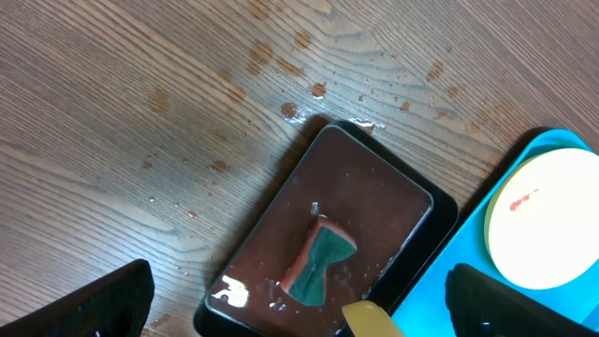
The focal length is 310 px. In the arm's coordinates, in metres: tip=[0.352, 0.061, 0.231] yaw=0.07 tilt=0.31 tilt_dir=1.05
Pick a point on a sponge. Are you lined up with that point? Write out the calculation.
Sponge: pixel (329, 246)
Spot straight below the gripper: (260, 157)
Error right in the picture ~ 0.072 m
Error up in the picture ~ -0.094 m
Picture right, in the arm's axes = (cos(yaw), sin(yaw)) = (cos(0.07), sin(0.07)) = (0.998, 0.070)
Picture up, in the arm's axes = (-sin(yaw), cos(yaw)) = (-0.070, 0.998)
Move = error right * picture right + error up * picture up = 0.072 * (0.998, 0.070) + (-0.094) * (-0.070, 0.998) = (0.078, -0.089) m
Target = tip + move = (0.352, 0.061) + (0.078, -0.089) = (0.430, -0.028) m
Distance to move = sqrt(0.078**2 + (-0.089)**2) = 0.118 m
Lined up (within 0.02 m)? 0.118 >= 0.02, so no
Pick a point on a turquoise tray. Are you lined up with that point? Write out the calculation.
Turquoise tray: pixel (421, 316)
Spot straight below the gripper: (260, 157)
Error right in the picture ~ 0.208 m
Error up in the picture ~ -0.217 m
Picture right, in the arm's axes = (cos(yaw), sin(yaw)) = (cos(0.07), sin(0.07)) = (0.998, 0.070)
Picture up, in the arm's axes = (-sin(yaw), cos(yaw)) = (-0.070, 0.998)
Move = error right * picture right + error up * picture up = 0.208 * (0.998, 0.070) + (-0.217) * (-0.070, 0.998) = (0.223, -0.202) m
Target = tip + move = (0.352, 0.061) + (0.223, -0.202) = (0.575, -0.141) m
Distance to move = sqrt(0.223**2 + (-0.202)**2) = 0.301 m
Lined up (within 0.02 m)? 0.301 >= 0.02, so no
